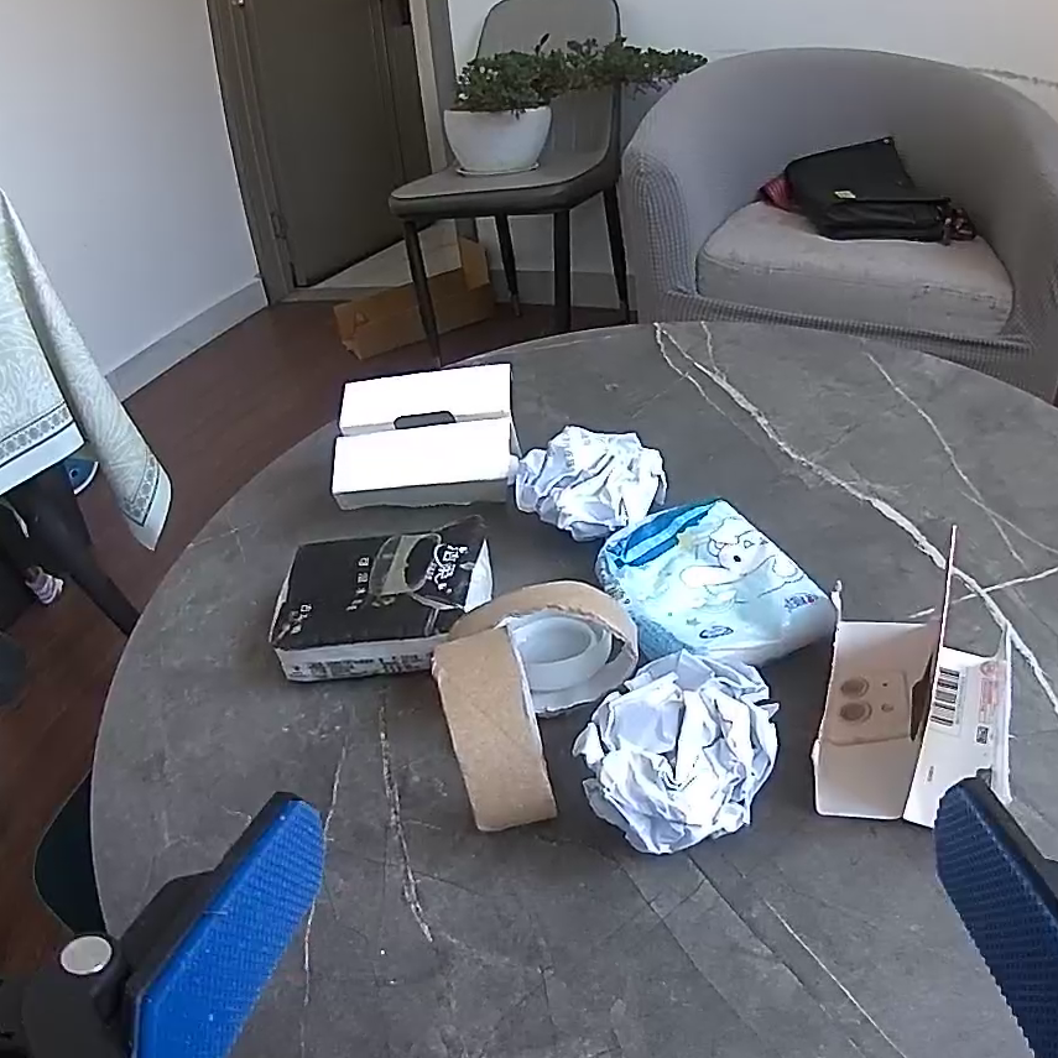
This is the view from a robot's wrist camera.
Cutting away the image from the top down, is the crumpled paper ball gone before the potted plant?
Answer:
no
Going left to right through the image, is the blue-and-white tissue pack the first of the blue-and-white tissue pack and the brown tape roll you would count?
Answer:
no
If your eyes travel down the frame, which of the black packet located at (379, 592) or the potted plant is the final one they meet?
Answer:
the black packet
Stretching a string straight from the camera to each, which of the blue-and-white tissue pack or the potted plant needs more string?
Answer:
the potted plant
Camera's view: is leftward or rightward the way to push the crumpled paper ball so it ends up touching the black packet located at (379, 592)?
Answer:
leftward
